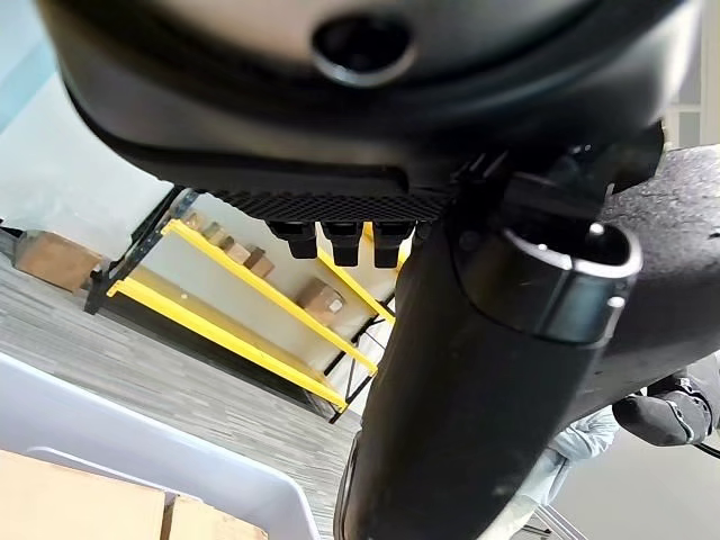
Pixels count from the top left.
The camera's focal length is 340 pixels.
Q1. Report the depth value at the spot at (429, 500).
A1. 7.9 cm.

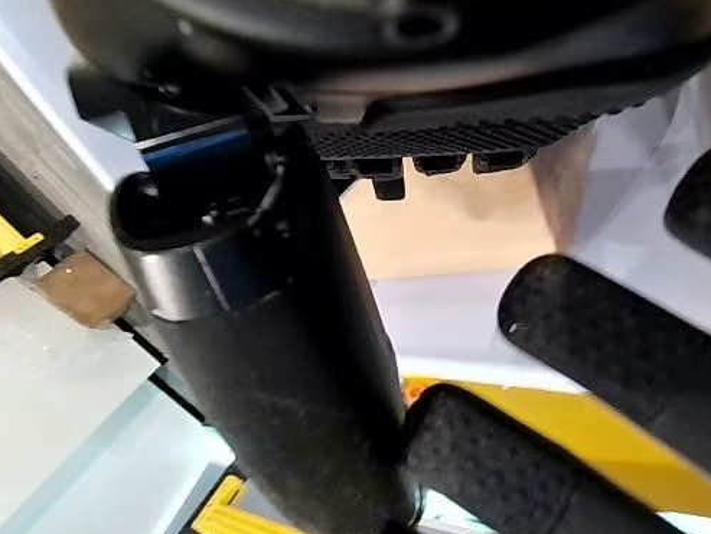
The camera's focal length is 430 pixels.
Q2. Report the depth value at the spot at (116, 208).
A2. 6.1 cm.

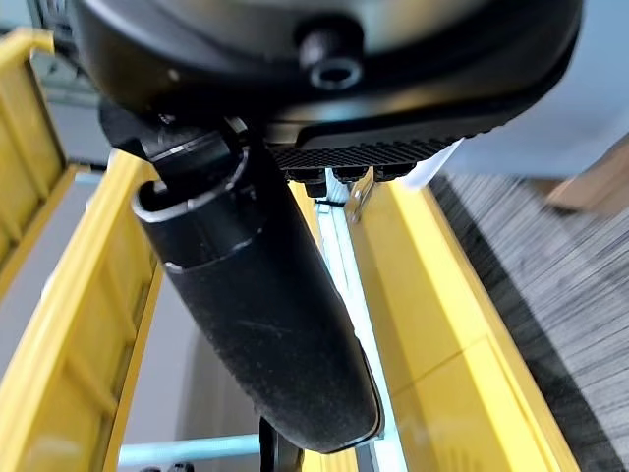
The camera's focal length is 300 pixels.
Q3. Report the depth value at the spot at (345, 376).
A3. 8.2 cm.

